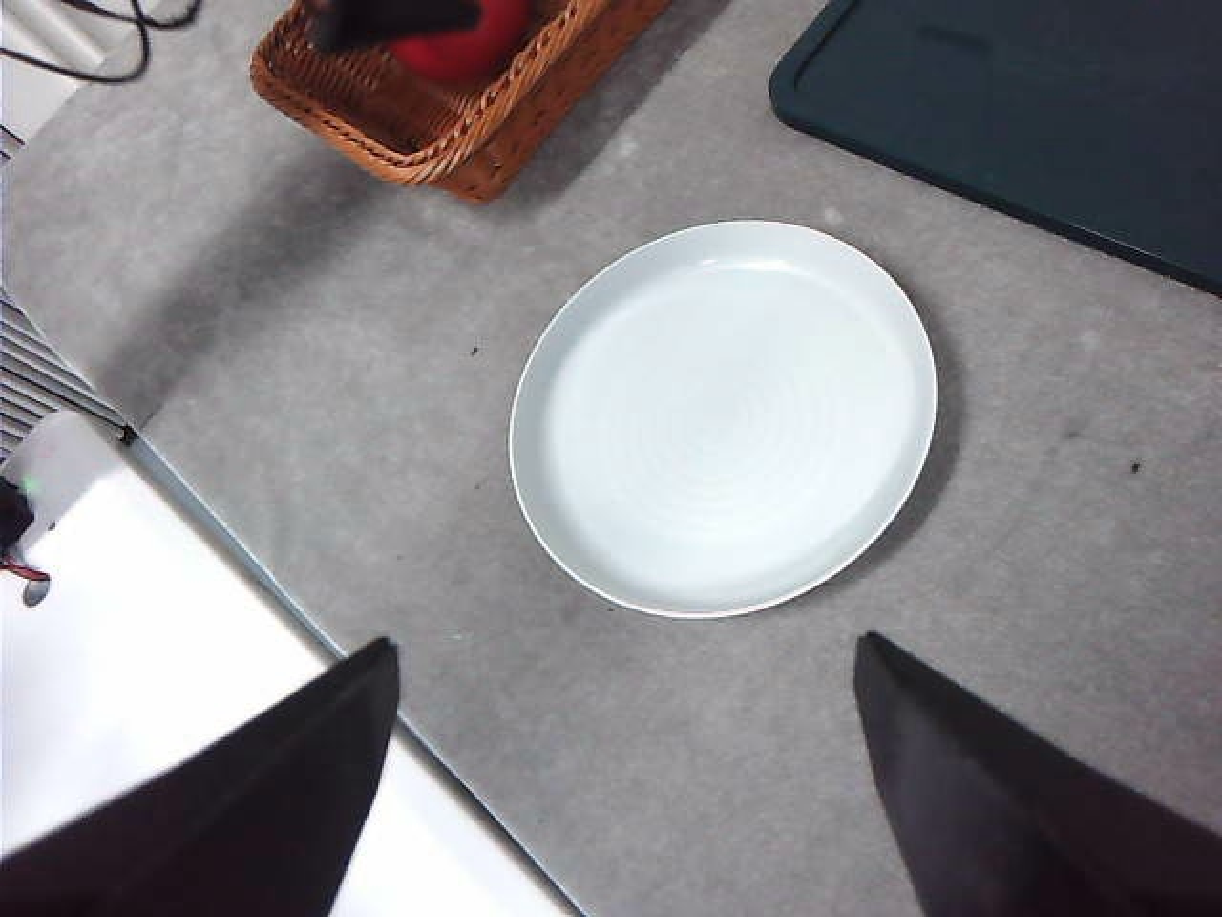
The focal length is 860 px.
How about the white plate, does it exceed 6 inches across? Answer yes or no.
yes
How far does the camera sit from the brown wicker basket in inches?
I'd say 17.5 inches.
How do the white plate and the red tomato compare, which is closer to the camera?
the white plate
